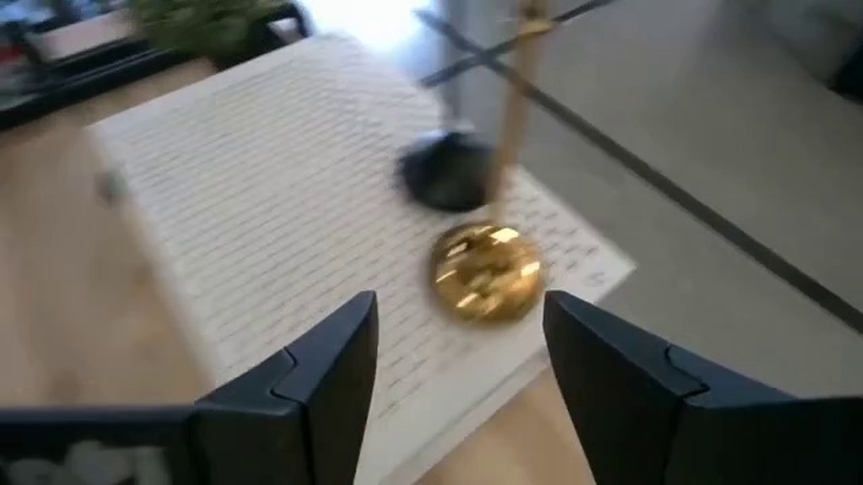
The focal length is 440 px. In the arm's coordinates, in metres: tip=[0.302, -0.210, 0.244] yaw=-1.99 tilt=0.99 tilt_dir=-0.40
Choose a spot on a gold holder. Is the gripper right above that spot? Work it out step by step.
Gold holder: at (487, 262)
Where the gripper would land: (460, 433)
Offset right in the picture ≈ 0.018 m
Offset up in the picture ≈ 0.085 m
Picture right, in the arm's axes = (cos(yaw), sin(yaw)) = (cos(-1.99), sin(-1.99)) = (-0.407, -0.913)
Picture up, in the arm's axes = (-sin(yaw), cos(yaw)) = (0.913, -0.407)
Move = offset right · picture right + offset up · picture up = 0.018 · (-0.407, -0.913) + 0.085 · (0.913, -0.407) = (0.070, -0.051) m
Goal = tip + move = (0.302, -0.210) + (0.070, -0.051) = (0.372, -0.261) m
Length of the move = √(0.070² + (-0.051)²) = 0.087 m
Lined up (within 0.02 m)? 0.087 ≥ 0.02, so no
